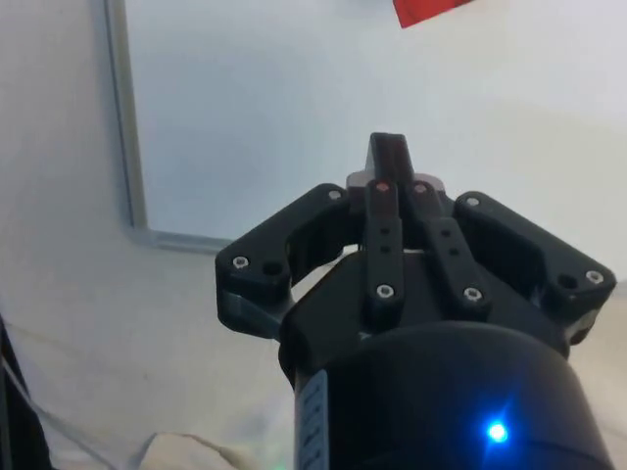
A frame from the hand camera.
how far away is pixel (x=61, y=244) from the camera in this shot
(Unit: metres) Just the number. 0.46
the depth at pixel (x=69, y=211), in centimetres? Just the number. 43
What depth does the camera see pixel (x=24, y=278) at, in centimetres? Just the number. 49
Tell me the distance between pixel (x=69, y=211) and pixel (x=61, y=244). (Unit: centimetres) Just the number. 4
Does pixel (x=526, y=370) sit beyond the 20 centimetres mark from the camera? nope
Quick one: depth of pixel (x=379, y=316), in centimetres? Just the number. 13
